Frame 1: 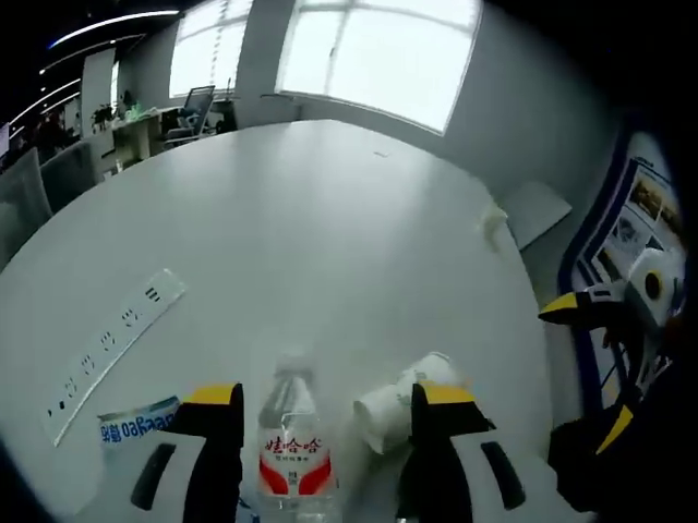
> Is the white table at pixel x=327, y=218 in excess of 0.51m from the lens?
nope
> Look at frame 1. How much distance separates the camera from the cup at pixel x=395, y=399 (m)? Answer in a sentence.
I'd say 0.150m.
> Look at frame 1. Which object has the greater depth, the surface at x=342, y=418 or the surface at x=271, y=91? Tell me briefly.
The surface at x=271, y=91, I'd say.
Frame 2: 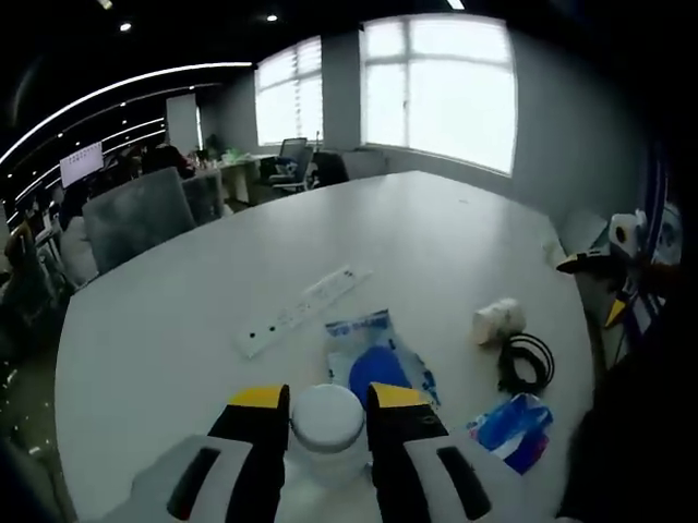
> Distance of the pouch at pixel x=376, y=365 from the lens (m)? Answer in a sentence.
It's 0.284m away.
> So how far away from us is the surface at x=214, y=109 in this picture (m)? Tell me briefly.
About 4.136m.
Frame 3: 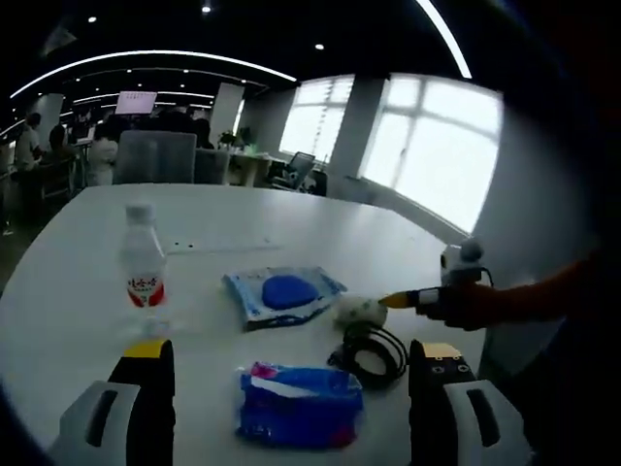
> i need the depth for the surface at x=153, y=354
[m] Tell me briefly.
Around 0.069m.
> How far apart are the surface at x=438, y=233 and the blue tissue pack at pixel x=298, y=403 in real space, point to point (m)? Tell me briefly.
2.431m or so.
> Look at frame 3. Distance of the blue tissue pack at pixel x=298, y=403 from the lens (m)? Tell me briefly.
Looks like 0.166m.
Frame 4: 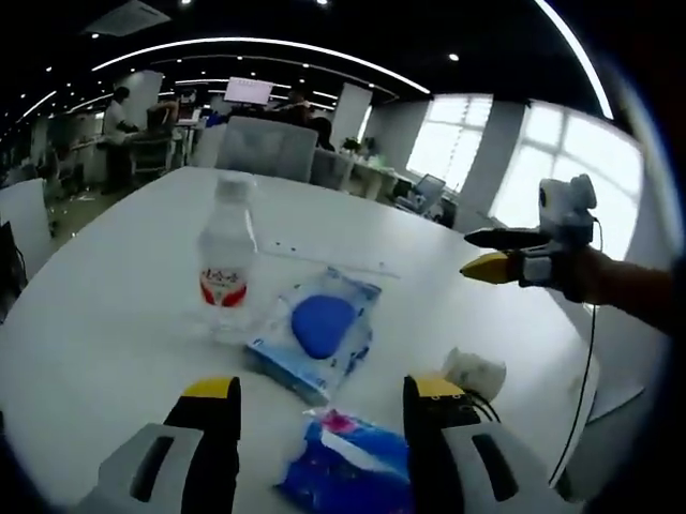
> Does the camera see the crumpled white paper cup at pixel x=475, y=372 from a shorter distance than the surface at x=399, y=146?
yep
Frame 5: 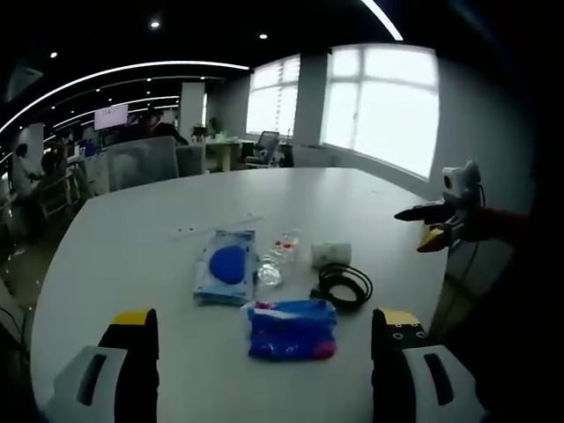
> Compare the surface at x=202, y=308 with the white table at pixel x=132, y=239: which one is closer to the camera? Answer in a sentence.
The surface at x=202, y=308 is in front.
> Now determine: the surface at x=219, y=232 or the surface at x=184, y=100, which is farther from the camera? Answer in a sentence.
My answer is the surface at x=184, y=100.
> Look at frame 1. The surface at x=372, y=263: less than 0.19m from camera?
nope
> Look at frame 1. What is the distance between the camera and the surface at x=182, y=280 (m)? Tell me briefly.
About 0.246m from the camera.
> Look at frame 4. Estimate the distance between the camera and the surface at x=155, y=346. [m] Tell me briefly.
0.192m from the camera.
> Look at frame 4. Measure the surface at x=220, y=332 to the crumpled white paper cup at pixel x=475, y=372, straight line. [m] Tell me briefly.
0.324m or so.
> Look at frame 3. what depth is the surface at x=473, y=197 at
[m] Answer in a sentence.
That's 1.602m.
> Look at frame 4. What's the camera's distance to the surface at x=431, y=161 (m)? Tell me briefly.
Around 3.504m.
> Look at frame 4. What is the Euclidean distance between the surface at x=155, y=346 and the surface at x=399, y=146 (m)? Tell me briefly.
Close to 5.316m.
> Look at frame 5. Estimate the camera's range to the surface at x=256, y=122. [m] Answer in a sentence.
I'd say 4.310m.
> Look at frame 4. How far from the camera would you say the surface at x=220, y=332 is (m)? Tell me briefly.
0.238m, roughly.
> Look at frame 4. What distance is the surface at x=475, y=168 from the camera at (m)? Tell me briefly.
Maybe 2.533m.
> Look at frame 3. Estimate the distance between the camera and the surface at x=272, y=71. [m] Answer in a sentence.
I'd estimate 3.595m.
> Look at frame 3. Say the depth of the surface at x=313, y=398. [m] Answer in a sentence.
I'd say 0.169m.
